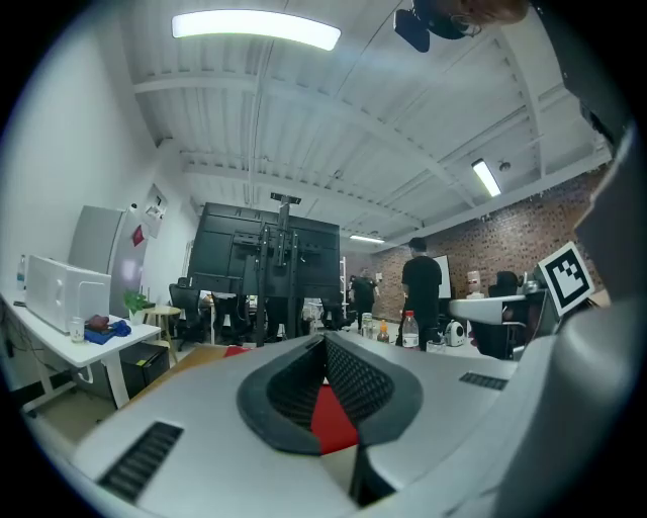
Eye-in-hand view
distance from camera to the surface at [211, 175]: 82.3 in.
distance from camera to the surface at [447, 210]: 135.9 in.
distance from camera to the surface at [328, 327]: 108.5 in.
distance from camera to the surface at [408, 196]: 120.8 in.
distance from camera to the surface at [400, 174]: 96.2 in.
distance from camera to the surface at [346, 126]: 65.2 in.
